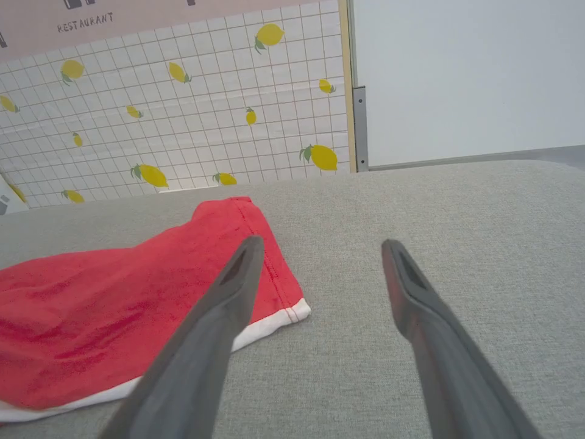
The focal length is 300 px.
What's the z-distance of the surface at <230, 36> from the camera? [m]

Close to 0.806 meters.

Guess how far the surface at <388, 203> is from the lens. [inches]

Around 14.0 inches.

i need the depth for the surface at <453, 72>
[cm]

The surface at <453, 72> sits about 89.5 centimeters away.

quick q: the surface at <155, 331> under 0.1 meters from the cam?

No.

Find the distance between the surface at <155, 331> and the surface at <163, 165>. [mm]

Close to 905 millimeters.

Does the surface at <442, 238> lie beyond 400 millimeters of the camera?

No.

